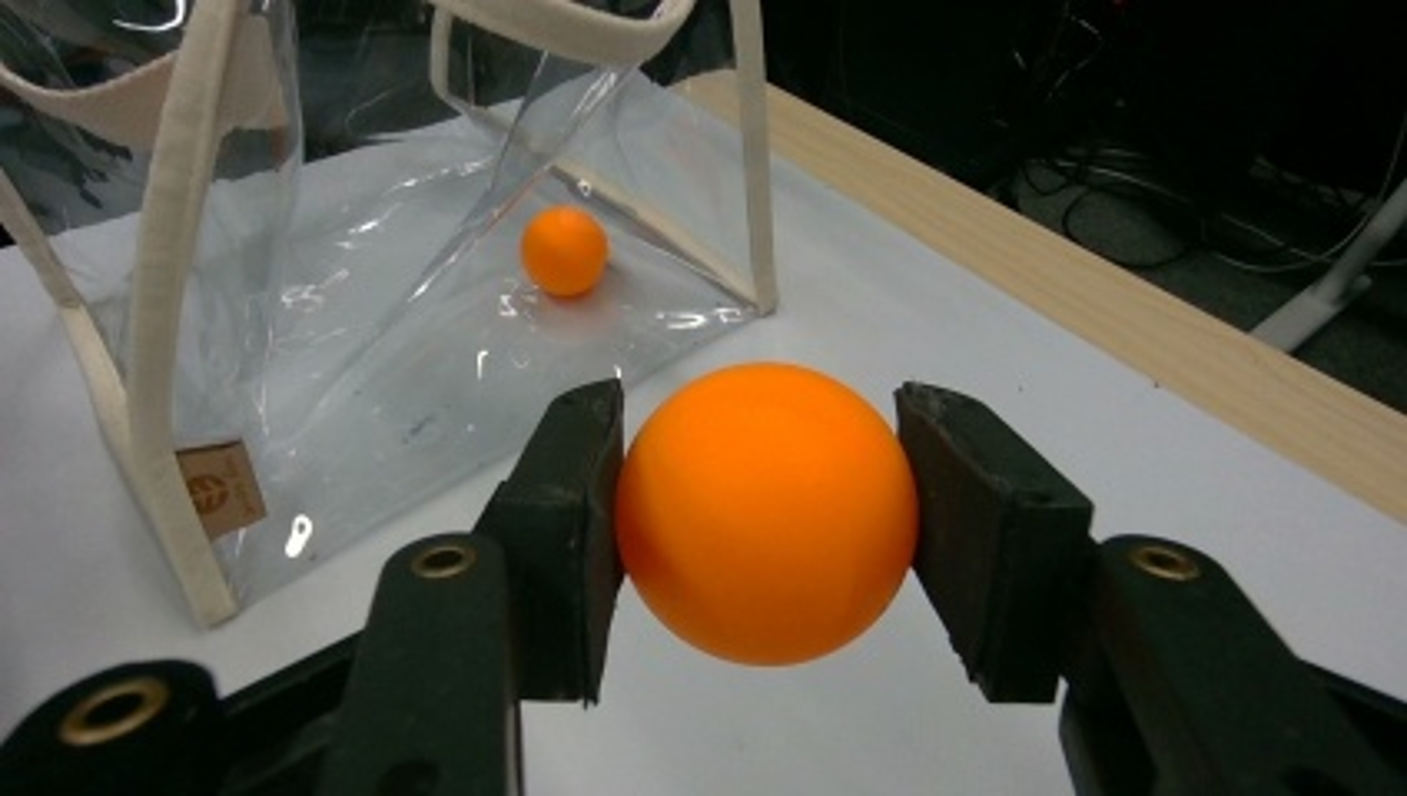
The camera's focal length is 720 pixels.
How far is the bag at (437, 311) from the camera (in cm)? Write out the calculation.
Real size ≈ 32.0 cm
Edge pixels: (61, 311), (764, 311)
Size in pixels = 764 - 61 = 703 px
Distance from the camera = focal length * real size / size in pixels = 720 * 32.0 / 703 = 32.8 cm
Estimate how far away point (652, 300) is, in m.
0.344
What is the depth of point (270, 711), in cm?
6.2
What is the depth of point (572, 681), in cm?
7.6
